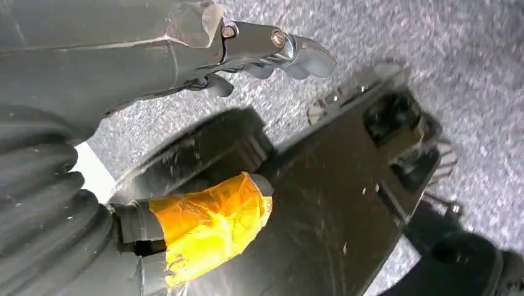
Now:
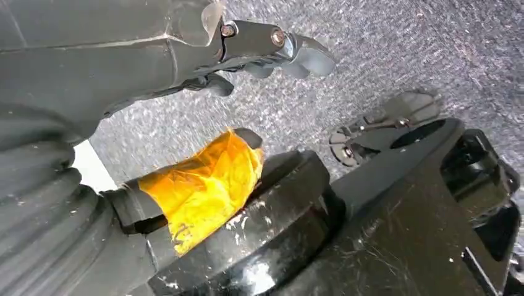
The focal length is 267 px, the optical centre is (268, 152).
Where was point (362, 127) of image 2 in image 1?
[335, 99]
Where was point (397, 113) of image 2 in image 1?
[368, 83]
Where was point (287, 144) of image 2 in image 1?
[267, 119]
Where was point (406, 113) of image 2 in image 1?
[376, 82]
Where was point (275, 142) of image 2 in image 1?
hidden
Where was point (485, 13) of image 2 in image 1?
out of view
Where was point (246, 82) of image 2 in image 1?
hidden
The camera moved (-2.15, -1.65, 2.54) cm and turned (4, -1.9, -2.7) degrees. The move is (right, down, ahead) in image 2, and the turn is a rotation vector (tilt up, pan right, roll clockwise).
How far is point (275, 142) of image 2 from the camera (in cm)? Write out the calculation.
Match in image 1: hidden, so can't triangulate
Estimated depth ~ 68.7 cm
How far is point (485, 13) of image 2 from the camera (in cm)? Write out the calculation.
Match in image 1: out of view, so can't triangulate
Estimated depth ~ 40.0 cm
